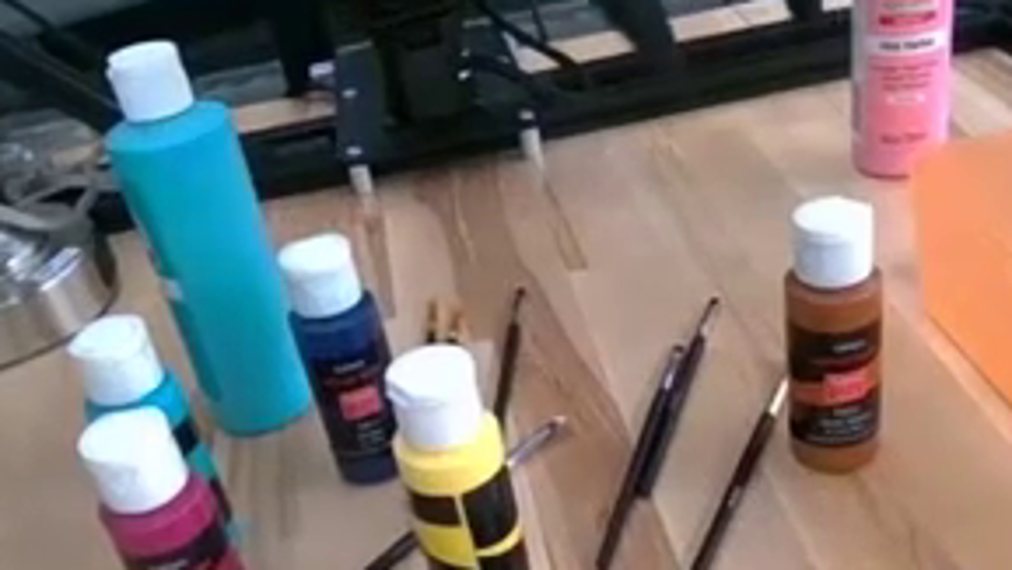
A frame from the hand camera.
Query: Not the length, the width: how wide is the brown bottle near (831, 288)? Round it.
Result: 3 centimetres
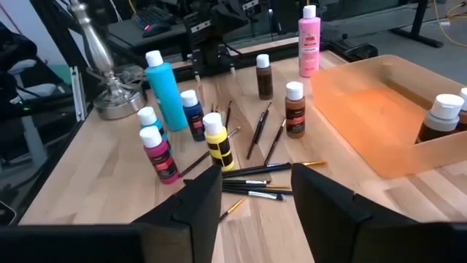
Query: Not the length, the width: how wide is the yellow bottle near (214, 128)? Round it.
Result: 3 centimetres
